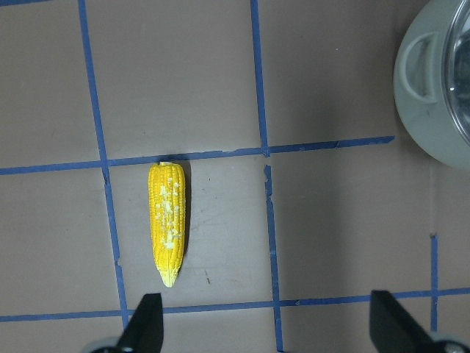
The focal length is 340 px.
**Direction check: does moving the lid at x=457, y=112 to the corn at x=167, y=202 mean going left or right in the image?
Options: right | left**
left

**Which way in the image, up or down, should the robot move the corn at x=167, y=202 to put it at the lid at x=457, y=112?
Options: up | down**
up

